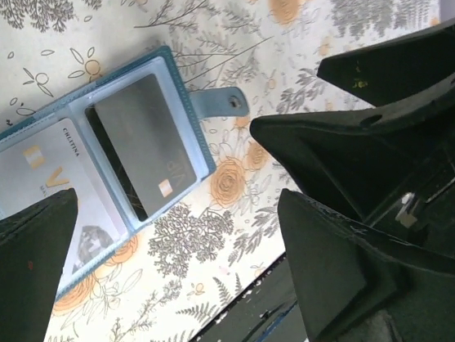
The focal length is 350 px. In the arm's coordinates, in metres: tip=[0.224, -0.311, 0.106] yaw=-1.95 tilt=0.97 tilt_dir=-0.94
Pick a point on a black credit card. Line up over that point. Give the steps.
Black credit card: at (131, 119)
Where the gripper would land: (98, 175)
Error right in the image: about 0.022 m
Error up in the image: about 0.034 m
Image right, in the arm's axes = (cos(yaw), sin(yaw)) = (cos(-1.95), sin(-1.95)) = (-0.370, -0.929)
Image up, in the arm's axes = (-sin(yaw), cos(yaw)) = (0.929, -0.370)
Move = error right * image right + error up * image up = 0.022 * (-0.370, -0.929) + 0.034 * (0.929, -0.370) = (0.023, -0.033) m
New position = tip + move = (0.224, -0.311) + (0.023, -0.033) = (0.247, -0.344) m
Distance to move = sqrt(0.023^2 + (-0.033)^2) = 0.040 m
Lined up to begin with (within 0.02 m)? 0.040 >= 0.02, so no
